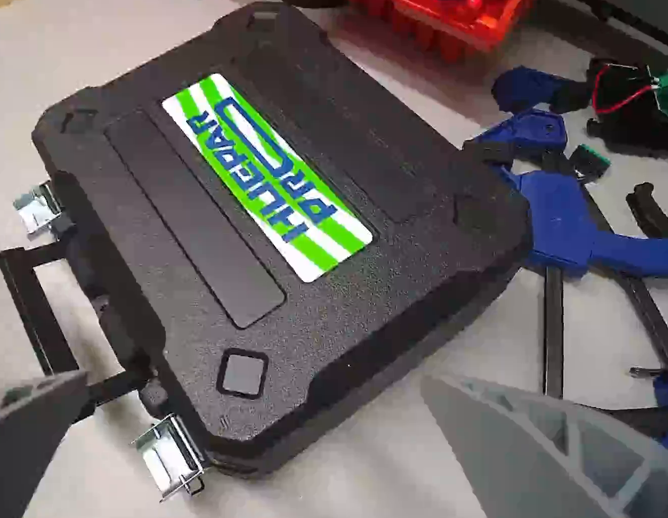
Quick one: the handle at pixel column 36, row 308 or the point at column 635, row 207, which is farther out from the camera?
Comparing the handle at pixel column 36, row 308 and the point at column 635, row 207, the more distant object is the point at column 635, row 207.

